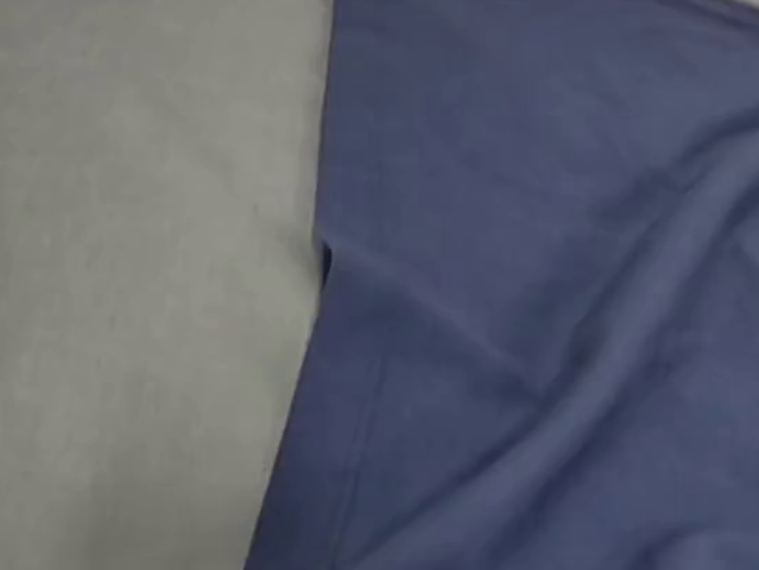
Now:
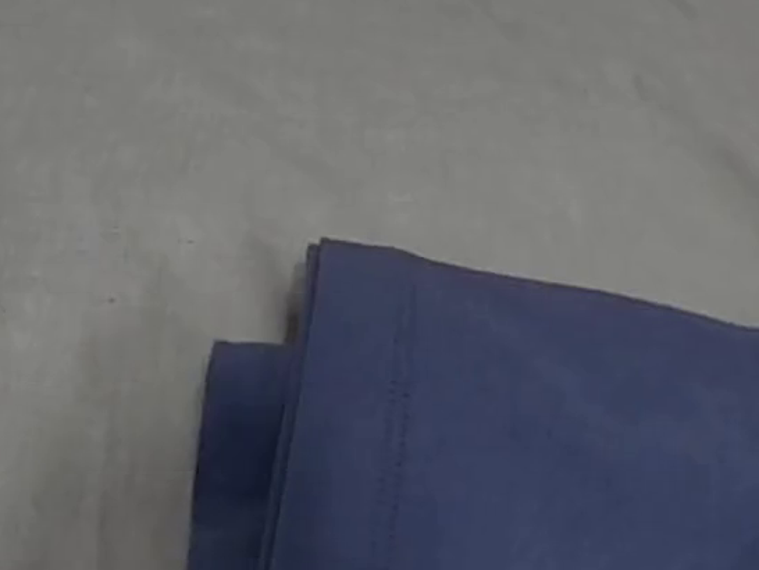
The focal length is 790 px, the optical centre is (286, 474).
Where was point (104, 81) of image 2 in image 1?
[106, 150]
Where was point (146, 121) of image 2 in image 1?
[142, 190]
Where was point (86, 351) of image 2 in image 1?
[80, 406]
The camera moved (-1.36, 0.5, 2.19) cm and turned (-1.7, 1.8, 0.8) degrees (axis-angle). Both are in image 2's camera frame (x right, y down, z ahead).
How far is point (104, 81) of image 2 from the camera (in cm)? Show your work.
Match in image 1: (106, 150)
Lens distortion: too large to triangulate
Estimated depth ≈ 21.0 cm
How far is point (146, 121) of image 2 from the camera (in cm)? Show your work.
Match in image 1: (142, 190)
Lens distortion: too large to triangulate
Estimated depth ≈ 20.3 cm
